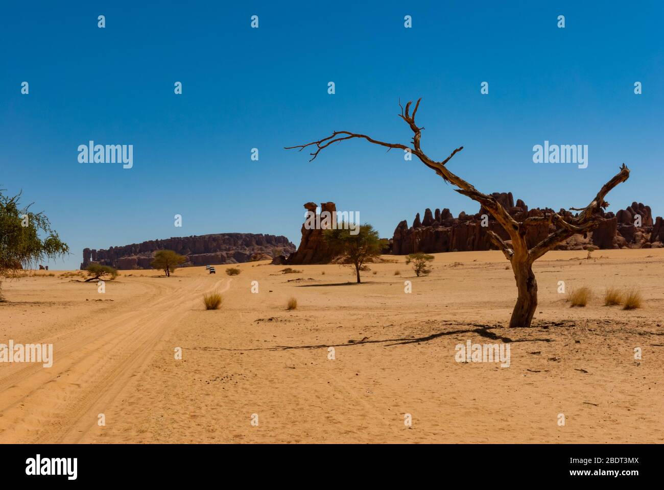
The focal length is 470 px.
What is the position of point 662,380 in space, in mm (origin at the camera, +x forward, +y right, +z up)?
(7344, 5163, -2120)

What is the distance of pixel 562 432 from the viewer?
5312 mm

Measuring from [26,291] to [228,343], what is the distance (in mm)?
28169

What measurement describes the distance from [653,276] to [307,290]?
68.0ft

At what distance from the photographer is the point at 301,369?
9094 mm

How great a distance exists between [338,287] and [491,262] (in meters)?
36.7

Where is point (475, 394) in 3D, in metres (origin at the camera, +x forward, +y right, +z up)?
(7.13, 2.18, -2.27)

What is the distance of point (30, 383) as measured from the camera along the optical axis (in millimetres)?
7562

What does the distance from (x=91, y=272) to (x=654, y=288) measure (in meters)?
57.9

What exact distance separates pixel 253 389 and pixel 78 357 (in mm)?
4475

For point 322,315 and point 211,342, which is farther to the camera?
point 322,315

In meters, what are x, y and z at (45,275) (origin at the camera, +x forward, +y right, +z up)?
(75.31, -45.90, -4.87)

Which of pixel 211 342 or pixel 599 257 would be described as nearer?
pixel 211 342

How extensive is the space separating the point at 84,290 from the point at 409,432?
35.2 metres

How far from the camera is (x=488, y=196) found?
11617 millimetres

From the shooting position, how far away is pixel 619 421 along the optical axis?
562 centimetres

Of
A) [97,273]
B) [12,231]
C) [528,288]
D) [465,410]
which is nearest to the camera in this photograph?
[465,410]

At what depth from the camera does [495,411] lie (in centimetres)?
626

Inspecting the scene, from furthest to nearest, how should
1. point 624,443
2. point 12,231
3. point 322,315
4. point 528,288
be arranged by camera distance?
point 12,231 → point 322,315 → point 528,288 → point 624,443

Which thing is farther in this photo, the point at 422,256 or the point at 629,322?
the point at 422,256

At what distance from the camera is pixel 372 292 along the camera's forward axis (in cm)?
2819

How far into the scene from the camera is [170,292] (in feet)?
106

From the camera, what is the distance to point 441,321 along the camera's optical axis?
45.0 feet
